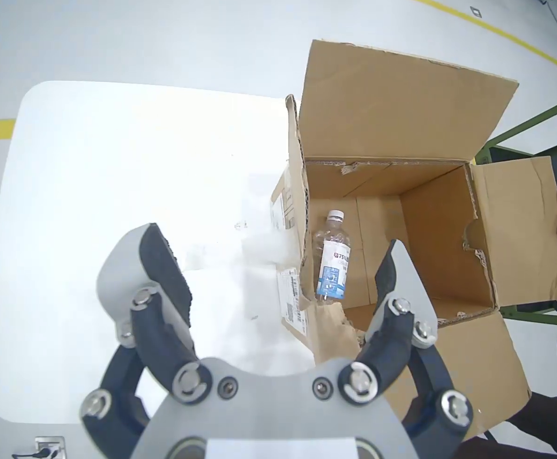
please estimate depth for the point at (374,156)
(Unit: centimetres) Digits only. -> 31.4
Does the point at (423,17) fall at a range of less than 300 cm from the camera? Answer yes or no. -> Yes
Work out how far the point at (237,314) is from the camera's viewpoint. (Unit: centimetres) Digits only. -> 38.5
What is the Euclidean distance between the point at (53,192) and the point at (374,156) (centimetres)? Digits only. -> 51.7
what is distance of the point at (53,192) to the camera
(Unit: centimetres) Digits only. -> 35.1
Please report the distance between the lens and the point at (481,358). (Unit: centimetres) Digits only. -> 26.3
